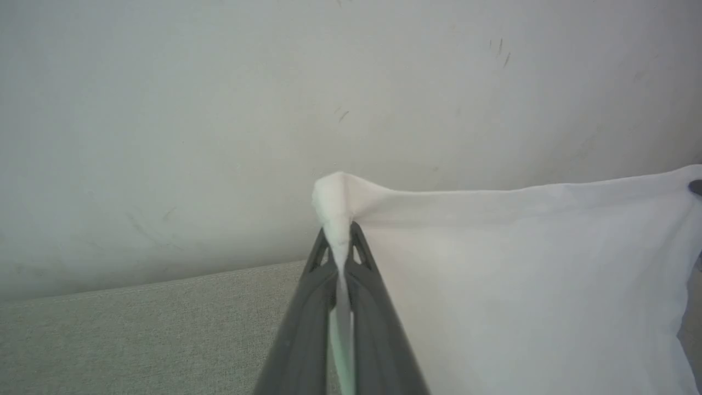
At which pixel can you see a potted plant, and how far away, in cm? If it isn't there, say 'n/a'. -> n/a
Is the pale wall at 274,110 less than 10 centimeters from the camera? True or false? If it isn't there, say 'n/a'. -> False
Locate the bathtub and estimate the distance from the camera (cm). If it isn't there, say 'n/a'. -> n/a
